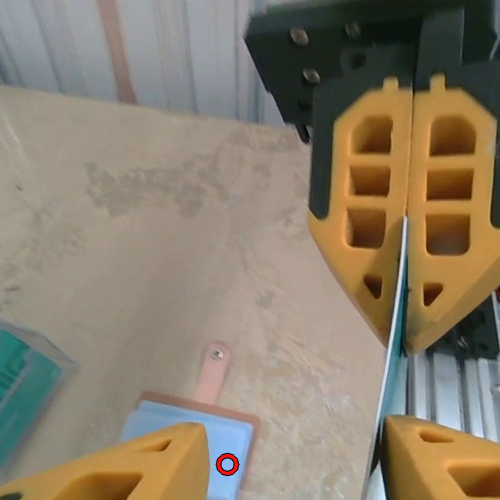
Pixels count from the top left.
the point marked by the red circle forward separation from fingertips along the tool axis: 17.3 cm
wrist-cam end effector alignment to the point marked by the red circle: Left: 4.8 cm / down: 21.0 cm
